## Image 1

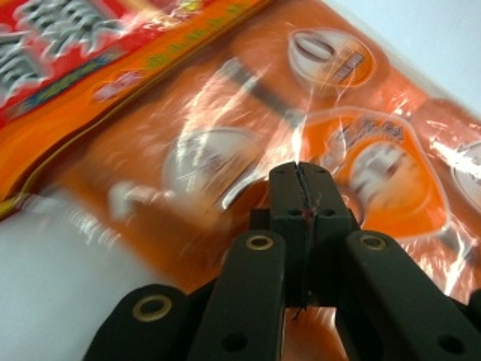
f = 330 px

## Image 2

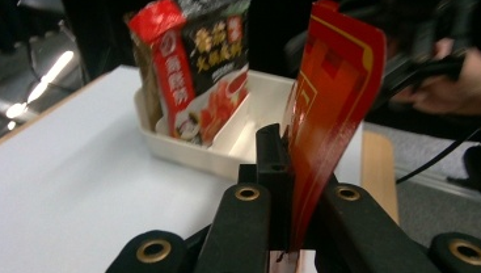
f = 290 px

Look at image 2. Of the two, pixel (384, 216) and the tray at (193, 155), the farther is the tray at (193, 155).
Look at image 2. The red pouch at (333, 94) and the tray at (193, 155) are 31.4 centimeters apart.
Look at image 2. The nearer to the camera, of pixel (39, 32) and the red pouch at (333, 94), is the red pouch at (333, 94).
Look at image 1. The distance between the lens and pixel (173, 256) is 9.8 centimeters.
